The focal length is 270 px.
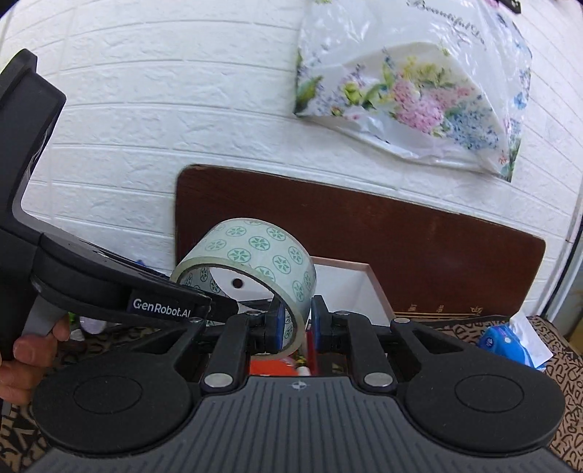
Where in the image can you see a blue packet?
(506, 342)

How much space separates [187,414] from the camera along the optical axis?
0.044 metres

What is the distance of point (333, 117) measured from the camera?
353 mm

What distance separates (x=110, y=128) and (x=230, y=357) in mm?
480

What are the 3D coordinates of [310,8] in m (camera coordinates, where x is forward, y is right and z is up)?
(0.294, 0.016, 0.331)

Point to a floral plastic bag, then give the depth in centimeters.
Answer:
[419, 83], 33.2 centimeters

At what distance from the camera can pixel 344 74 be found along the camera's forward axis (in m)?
0.312

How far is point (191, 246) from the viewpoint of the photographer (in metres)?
0.439

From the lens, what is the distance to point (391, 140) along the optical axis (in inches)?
15.80

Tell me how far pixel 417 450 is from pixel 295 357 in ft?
1.097

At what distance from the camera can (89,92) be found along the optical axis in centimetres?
32.7

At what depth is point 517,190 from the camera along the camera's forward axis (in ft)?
1.545

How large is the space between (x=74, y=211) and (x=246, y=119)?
390 mm

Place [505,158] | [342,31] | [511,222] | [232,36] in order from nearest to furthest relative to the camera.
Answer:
[342,31], [232,36], [505,158], [511,222]

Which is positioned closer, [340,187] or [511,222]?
[340,187]

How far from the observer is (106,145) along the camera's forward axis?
1.216 ft

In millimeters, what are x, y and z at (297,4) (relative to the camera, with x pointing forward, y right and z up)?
(316, -3, 367)

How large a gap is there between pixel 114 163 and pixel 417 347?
50.3cm

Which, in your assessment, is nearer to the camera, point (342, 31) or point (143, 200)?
point (342, 31)
